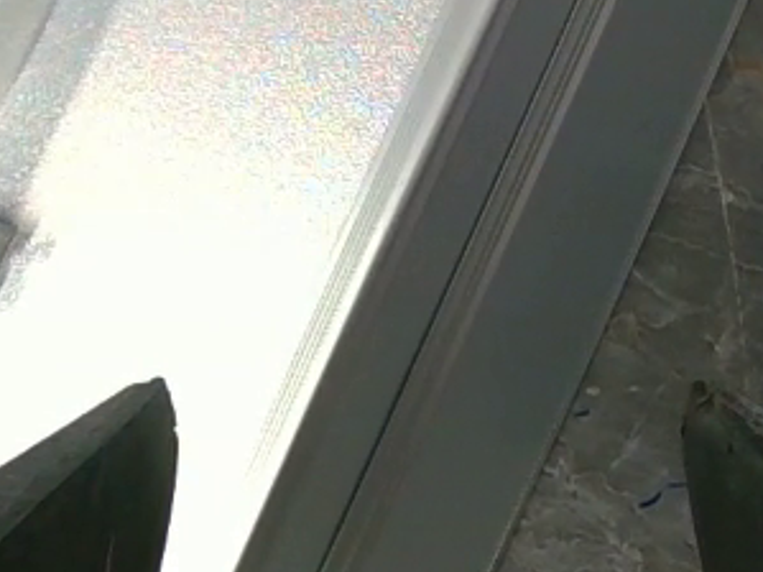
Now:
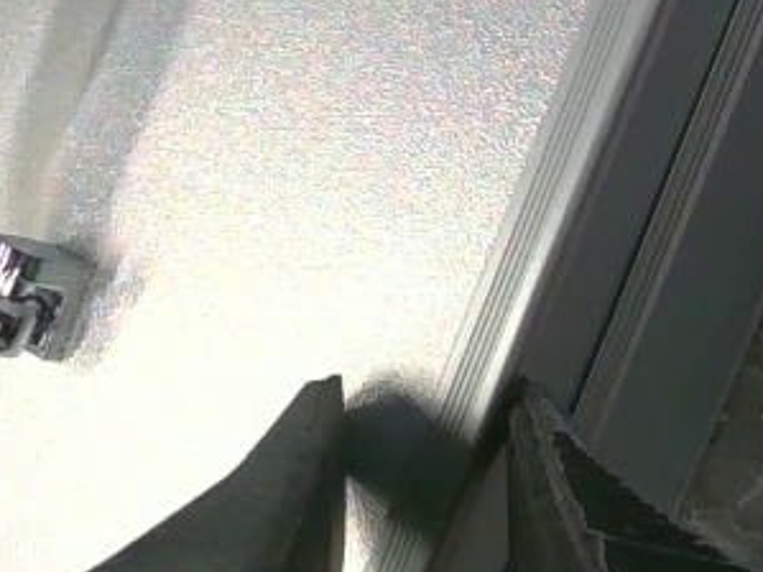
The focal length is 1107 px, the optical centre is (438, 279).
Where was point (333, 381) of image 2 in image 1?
moved
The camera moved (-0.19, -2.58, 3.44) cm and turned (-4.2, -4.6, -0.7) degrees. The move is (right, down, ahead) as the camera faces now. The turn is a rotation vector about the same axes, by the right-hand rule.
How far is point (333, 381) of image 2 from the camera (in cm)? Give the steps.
In image 1: it moved, so can't triangulate
Estimated depth ≈ 14.1 cm
